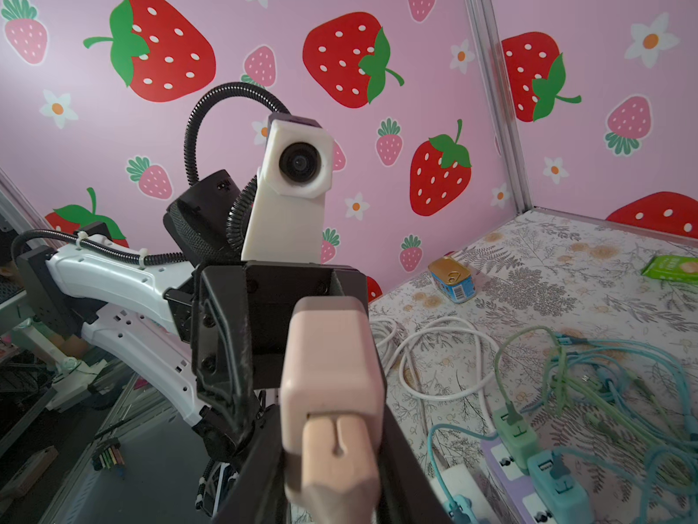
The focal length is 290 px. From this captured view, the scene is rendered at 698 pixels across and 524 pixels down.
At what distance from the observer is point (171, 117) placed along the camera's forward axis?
1.870ft

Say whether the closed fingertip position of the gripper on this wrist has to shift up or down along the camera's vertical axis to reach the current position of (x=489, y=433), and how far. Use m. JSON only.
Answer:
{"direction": "down", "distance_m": 0.155}

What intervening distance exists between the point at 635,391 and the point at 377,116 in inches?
23.89

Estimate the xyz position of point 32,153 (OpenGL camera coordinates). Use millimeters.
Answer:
(-617, 199, -531)

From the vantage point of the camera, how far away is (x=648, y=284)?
0.462 meters

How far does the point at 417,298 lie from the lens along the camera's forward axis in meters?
0.673

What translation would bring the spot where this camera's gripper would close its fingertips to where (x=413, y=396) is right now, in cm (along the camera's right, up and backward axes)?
(10.6, -15.1, -38.1)

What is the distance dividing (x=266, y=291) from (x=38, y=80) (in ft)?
2.312

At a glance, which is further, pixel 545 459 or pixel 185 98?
pixel 185 98

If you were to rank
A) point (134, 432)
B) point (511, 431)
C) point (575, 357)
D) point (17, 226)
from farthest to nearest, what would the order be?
point (134, 432) → point (17, 226) → point (575, 357) → point (511, 431)

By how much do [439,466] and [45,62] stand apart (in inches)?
35.13

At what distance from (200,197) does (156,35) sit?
21.03 inches

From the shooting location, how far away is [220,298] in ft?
0.427

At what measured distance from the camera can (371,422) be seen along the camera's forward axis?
0.072 meters

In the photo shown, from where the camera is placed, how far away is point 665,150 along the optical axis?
0.493 meters

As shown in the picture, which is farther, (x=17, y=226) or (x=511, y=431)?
(x=17, y=226)

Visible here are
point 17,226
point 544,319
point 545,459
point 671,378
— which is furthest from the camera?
point 17,226

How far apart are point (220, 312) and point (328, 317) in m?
0.059

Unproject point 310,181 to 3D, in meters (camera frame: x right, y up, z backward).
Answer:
(-0.022, 0.042, -0.164)

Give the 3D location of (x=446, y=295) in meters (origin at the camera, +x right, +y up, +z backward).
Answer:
(0.202, -0.065, -0.636)

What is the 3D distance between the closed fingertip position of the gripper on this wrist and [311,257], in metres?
0.104

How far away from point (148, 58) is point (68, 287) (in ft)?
1.459

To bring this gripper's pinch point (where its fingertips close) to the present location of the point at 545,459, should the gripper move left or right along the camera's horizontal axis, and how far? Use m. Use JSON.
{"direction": "right", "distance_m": 0.180}

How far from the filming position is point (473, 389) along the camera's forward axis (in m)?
0.434

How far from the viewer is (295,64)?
1.958 ft

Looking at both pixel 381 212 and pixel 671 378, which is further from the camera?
pixel 381 212

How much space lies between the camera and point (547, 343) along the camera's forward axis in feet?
1.492
